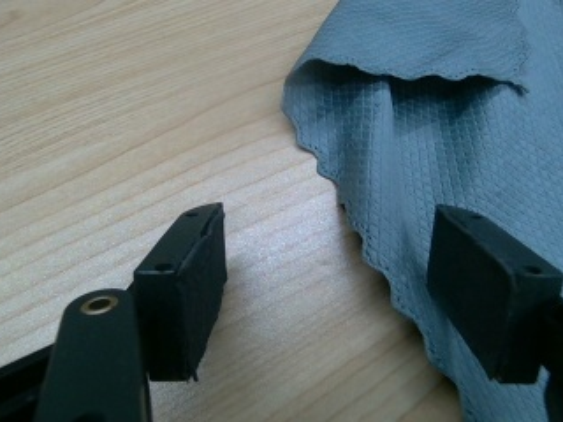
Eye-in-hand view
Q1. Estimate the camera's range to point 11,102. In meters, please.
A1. Roughly 0.145 meters from the viewpoint.

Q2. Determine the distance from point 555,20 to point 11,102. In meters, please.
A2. Around 0.222 meters.

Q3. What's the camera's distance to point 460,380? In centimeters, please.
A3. Looks like 8.2 centimeters.

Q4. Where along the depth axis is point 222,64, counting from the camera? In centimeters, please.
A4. It's about 15.5 centimeters away.

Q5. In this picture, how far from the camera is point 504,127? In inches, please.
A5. Approximately 4.5 inches.

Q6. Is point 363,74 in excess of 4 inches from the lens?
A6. Yes

